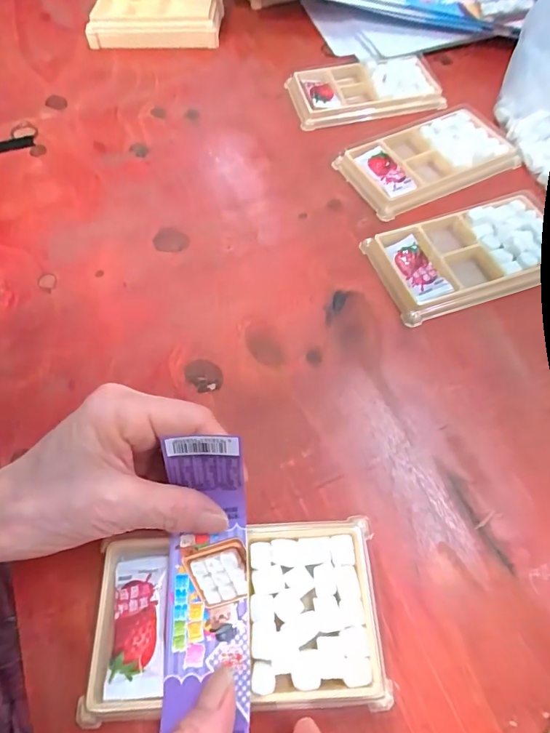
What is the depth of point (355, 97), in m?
0.401
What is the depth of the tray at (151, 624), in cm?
20.1
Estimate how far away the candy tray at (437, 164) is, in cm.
35.4
